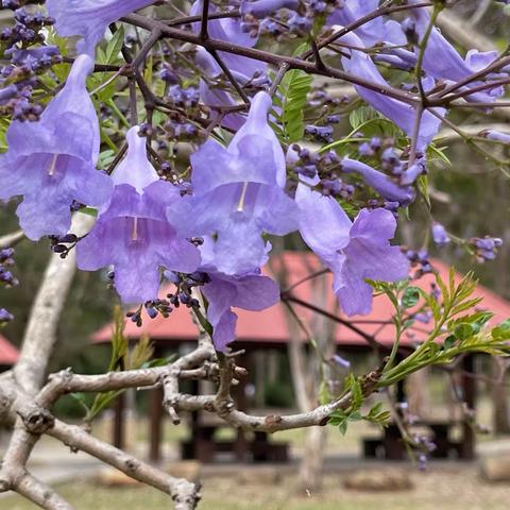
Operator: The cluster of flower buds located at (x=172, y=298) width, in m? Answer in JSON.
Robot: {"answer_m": 0.012}
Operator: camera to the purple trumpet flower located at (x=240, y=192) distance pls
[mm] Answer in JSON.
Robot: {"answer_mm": 370}
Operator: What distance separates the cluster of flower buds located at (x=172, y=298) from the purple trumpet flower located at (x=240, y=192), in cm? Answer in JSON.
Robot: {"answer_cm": 5.0}
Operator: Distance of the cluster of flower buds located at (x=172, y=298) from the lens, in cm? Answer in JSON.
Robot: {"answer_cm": 40.7}
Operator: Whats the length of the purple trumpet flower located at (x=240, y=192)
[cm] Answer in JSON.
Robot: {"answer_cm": 4.6}
